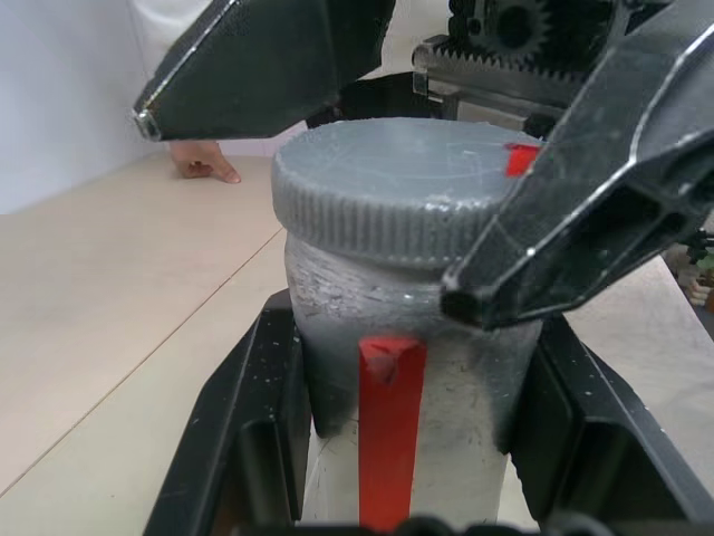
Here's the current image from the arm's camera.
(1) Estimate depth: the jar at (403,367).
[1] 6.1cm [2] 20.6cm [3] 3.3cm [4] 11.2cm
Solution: [1]
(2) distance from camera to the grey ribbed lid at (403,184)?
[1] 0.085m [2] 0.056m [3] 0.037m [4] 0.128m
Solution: [2]
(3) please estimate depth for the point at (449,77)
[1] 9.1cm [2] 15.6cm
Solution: [1]
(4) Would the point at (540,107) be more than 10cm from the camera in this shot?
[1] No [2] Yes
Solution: [1]
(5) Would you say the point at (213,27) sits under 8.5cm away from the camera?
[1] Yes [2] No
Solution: [1]
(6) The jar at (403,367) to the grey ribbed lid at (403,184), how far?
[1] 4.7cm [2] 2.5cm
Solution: [2]
